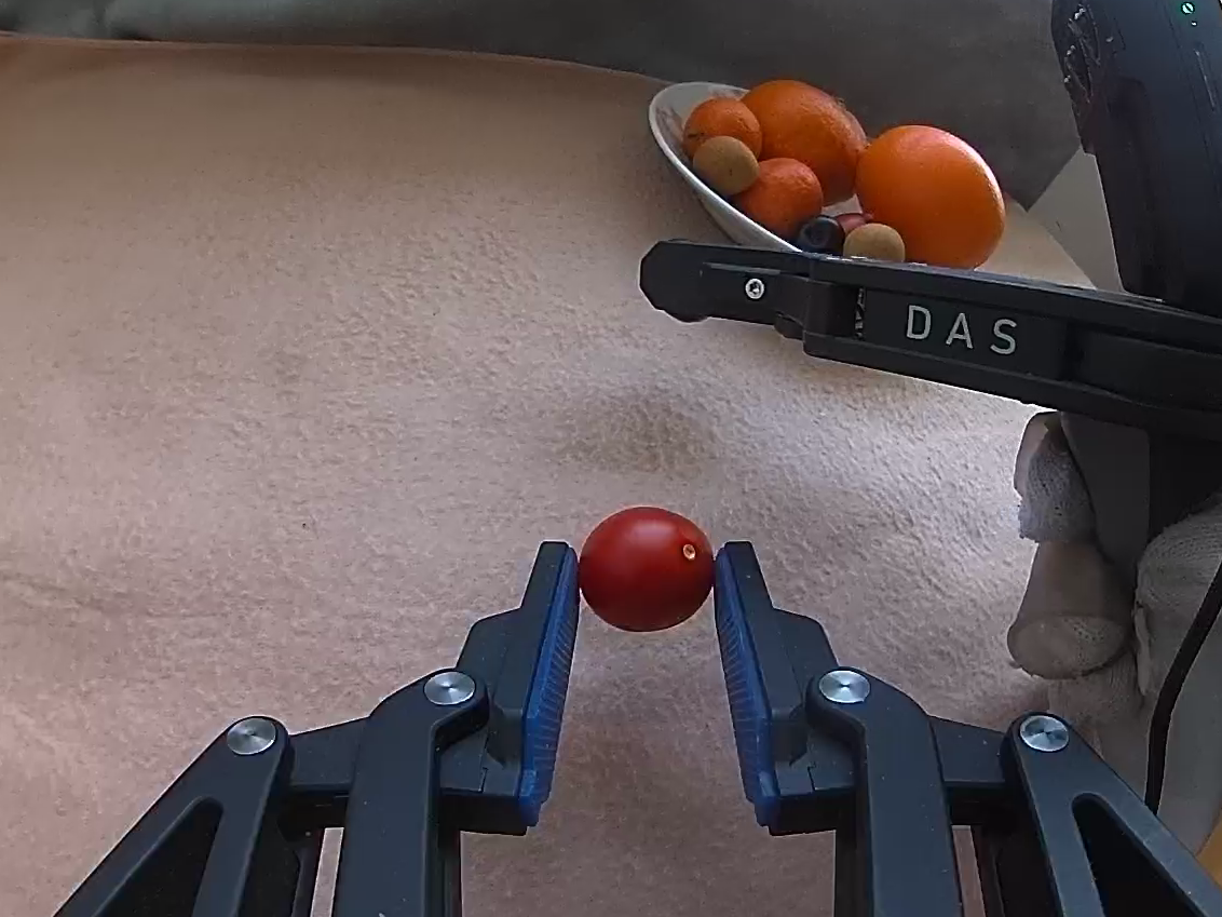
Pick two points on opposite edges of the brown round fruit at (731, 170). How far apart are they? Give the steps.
True span ≈ 2.7 cm
Edge pixels: (702, 141), (748, 187)
Apparent span = √((748 - 702)² + (187 - 141)²) = 65 px
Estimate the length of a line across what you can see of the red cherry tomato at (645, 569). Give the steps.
True span ≈ 2.4 cm
Edge pixels: (579, 569), (713, 569)
Apparent span = 713 - 579 = 134 px
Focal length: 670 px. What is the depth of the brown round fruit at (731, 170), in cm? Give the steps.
Distance = focal length × true span / apparent span = 670 × 2.7 / 65 = 27.8 cm
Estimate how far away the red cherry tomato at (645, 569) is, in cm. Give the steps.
Distance = focal length × true span / apparent span = 670 × 2.4 / 134 = 12.0 cm
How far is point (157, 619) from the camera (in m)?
0.109
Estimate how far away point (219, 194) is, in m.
0.200
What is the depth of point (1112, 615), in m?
0.121
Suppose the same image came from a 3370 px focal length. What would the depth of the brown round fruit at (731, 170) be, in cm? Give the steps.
Distance = focal length × true span / apparent span = 3370 × 2.7 / 65 = 140.0 cm
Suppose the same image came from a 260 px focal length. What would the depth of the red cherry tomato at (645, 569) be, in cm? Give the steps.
Distance = focal length × true span / apparent span = 260 × 2.4 / 134 = 4.7 cm
